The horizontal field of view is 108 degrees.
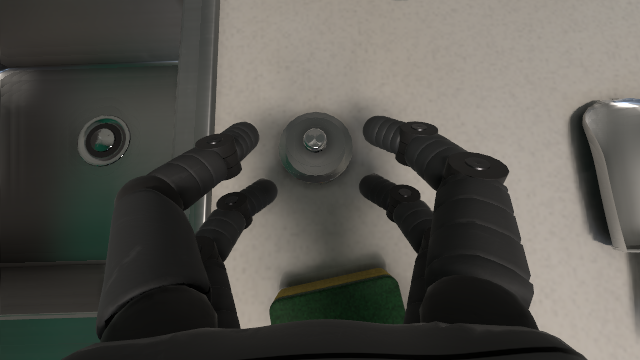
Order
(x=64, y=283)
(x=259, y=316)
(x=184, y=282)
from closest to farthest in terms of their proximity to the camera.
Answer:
1. (x=184, y=282)
2. (x=259, y=316)
3. (x=64, y=283)

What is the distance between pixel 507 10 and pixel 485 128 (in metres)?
0.132

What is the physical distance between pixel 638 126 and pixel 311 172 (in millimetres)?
294

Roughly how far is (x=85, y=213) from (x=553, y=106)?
635mm

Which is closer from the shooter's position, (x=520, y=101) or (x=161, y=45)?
(x=520, y=101)

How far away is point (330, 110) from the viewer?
0.731ft

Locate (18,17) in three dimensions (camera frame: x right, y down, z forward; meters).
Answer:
(-0.426, -0.229, 0.330)

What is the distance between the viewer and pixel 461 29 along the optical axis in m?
0.235

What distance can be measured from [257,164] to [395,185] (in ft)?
0.432

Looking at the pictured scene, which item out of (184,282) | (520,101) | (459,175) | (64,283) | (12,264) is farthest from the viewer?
(12,264)

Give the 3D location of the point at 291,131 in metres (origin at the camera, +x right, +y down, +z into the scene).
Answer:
(-0.026, -0.044, 0.212)

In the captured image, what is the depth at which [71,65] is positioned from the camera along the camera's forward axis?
0.420m

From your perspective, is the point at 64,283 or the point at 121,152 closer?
the point at 64,283

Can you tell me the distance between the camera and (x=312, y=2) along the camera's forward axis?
242 millimetres

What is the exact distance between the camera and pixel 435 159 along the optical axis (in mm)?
86

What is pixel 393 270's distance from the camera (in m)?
0.199

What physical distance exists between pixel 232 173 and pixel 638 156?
0.334m

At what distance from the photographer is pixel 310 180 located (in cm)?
20.7

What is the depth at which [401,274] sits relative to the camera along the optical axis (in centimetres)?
19.8

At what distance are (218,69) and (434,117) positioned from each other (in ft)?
0.704

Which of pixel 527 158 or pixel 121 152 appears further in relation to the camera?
pixel 121 152

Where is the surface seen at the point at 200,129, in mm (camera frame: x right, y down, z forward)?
(-111, -47, 217)

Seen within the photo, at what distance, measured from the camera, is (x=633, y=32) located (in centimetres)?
23.3
